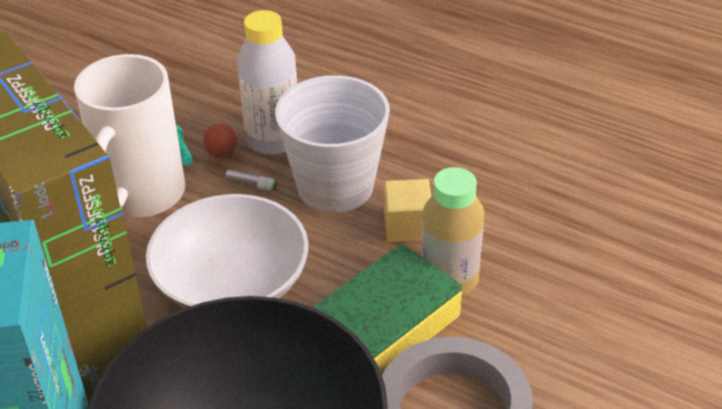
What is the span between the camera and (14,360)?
1.861 ft

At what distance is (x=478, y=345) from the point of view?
786 mm

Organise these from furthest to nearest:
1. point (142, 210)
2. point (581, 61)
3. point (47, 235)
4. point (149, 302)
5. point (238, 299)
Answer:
point (581, 61), point (142, 210), point (149, 302), point (238, 299), point (47, 235)

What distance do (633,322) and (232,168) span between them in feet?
1.186

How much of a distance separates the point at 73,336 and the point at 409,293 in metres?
0.238

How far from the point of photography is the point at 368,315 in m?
0.795

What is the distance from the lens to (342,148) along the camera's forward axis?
0.859 metres

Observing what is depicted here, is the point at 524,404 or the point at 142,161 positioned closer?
the point at 524,404

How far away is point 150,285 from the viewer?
0.866 meters

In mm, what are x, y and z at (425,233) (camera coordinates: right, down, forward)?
(47, 21, 824)

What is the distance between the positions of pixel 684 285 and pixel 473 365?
0.190 m

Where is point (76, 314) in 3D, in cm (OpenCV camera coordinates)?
(-18.3, 7.1, 71.9)

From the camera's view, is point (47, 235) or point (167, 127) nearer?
point (47, 235)

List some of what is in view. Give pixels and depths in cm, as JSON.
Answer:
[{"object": "sponge", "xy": [395, 303], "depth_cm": 80.3}]

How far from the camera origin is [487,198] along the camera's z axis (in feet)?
3.059

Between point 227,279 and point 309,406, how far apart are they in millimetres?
147

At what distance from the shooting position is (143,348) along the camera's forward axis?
28.83 inches

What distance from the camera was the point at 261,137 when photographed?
96.6cm
